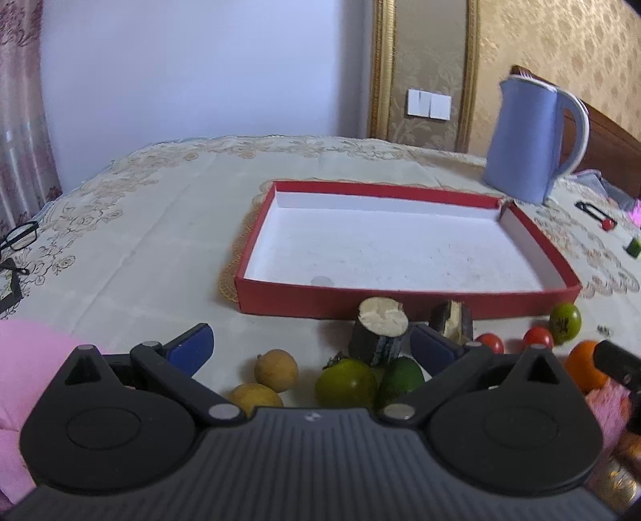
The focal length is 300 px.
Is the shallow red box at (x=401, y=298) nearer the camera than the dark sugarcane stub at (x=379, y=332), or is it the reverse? Should be the dark sugarcane stub.
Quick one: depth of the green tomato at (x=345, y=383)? 5.7 inches.
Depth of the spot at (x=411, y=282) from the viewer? Roughly 10.0 inches from the viewpoint.
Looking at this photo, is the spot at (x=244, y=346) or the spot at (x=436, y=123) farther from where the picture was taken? the spot at (x=436, y=123)
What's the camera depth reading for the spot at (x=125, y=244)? It's roughly 11.6 inches from the lens.
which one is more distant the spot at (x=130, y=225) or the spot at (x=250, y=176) The more distant is the spot at (x=250, y=176).
